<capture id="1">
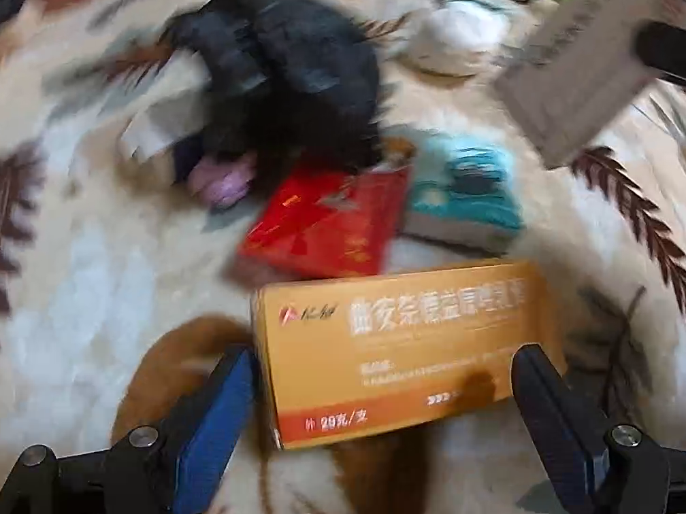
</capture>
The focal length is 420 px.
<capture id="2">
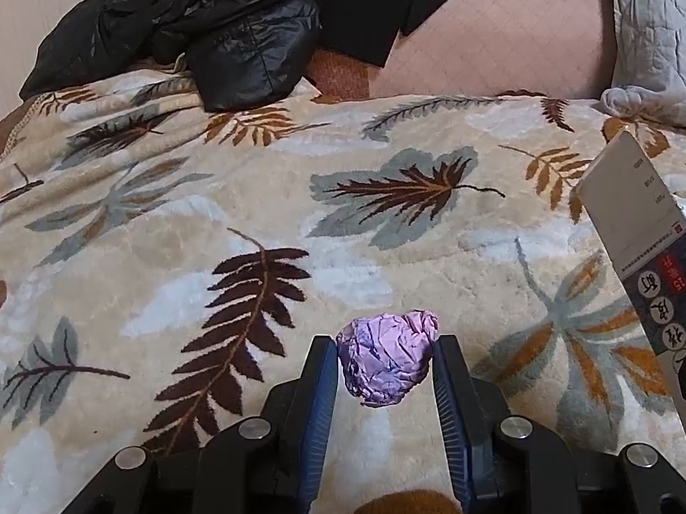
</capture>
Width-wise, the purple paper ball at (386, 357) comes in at 26 millimetres.
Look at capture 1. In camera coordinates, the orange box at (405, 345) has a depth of 123 millimetres.
